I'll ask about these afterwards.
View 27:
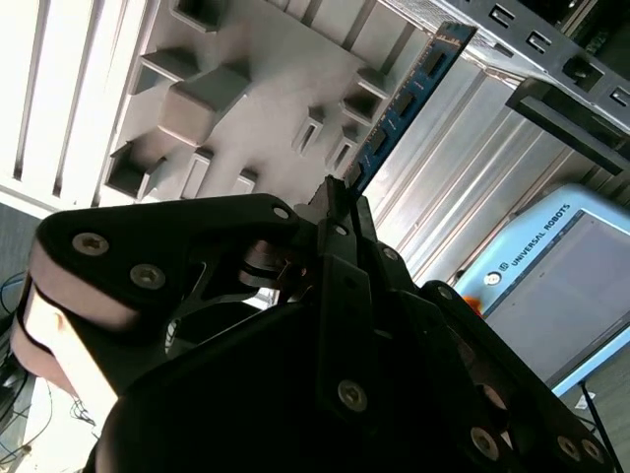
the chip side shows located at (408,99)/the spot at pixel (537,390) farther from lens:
the chip side shows located at (408,99)
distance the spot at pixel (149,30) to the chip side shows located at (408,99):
0.281 m
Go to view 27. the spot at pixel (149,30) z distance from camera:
0.330 m
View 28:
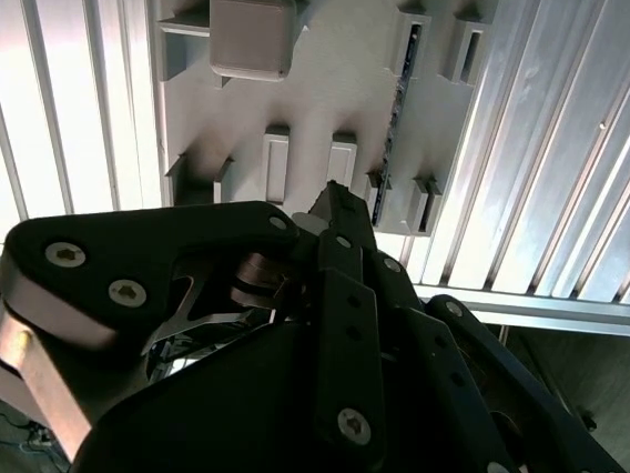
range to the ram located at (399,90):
0.286 m
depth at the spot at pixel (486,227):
0.355 m
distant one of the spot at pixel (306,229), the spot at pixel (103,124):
the spot at pixel (103,124)
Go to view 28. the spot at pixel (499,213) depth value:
0.349 m
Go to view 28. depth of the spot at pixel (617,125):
0.312 m
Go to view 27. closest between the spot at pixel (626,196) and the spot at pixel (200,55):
the spot at pixel (200,55)
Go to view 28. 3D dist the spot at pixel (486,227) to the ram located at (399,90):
0.139 m
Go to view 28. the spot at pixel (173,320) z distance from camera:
0.098 m
